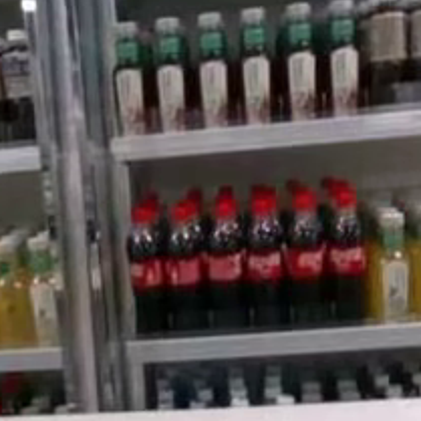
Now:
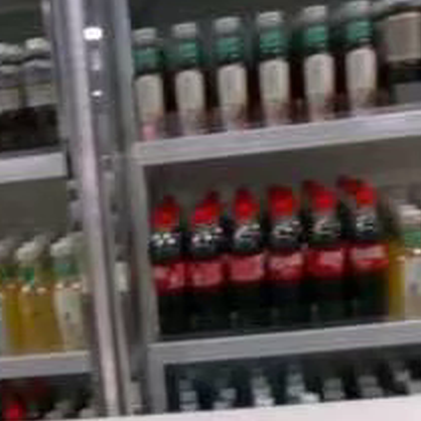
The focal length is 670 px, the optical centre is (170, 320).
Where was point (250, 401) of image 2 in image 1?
[227, 402]
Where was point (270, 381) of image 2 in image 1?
[248, 383]
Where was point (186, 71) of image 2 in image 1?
[167, 66]
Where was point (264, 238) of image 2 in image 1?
[243, 238]
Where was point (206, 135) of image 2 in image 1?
[186, 132]
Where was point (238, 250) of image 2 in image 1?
[216, 249]
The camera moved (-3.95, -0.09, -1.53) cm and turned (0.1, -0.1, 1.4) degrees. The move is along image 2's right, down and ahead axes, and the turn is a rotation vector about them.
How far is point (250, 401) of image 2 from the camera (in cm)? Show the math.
In image 1: (227, 402)
Lens distortion: small
Corrected for the turn = (227, 402) rotated by (-0.1, 0.1, -1.4) degrees = (230, 402)
Shift in x = 230 − 250 = -20 px
Pixels from centre = 230 − 170 = 60 px
Depth = (focal length × move right − pixels from centre × move ahead) / shift = (670 × (-3.95) − 60 × (-1.53)) / (-20) = (-2646.5 − (-91.8)) / (-20) = -2554.7 / (-20) = 127.7 cm
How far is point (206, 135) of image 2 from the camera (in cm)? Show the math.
In image 1: (186, 132)
Lens distortion: small
Corrected for the turn = (186, 132) rotated by (-0.1, 0.1, -1.4) degrees = (183, 133)
Shift in x = 183 − 206 = -23 px
Pixels from centre = 183 − 170 = 13 px
Depth = (focal length × move right − pixels from centre × move ahead) / shift = (670 × (-3.95) − 13 × (-1.53)) / (-23) = (-2646.5 − (-19.89)) / (-23) = -2626.61 / (-23) = 114.2 cm
